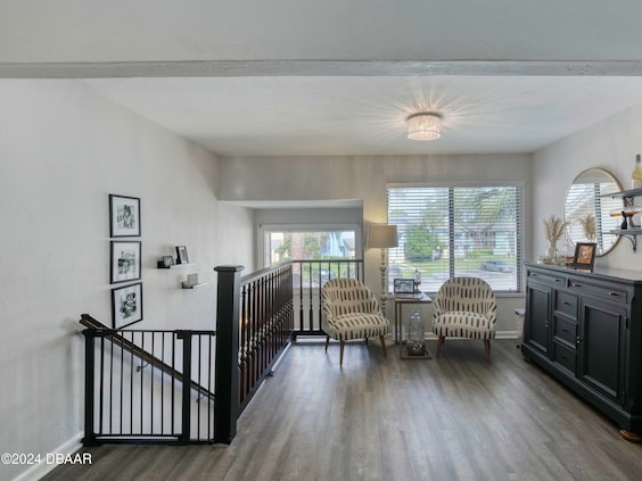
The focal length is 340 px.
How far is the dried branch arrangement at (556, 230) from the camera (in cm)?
348.6
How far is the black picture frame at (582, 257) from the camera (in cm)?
293.9
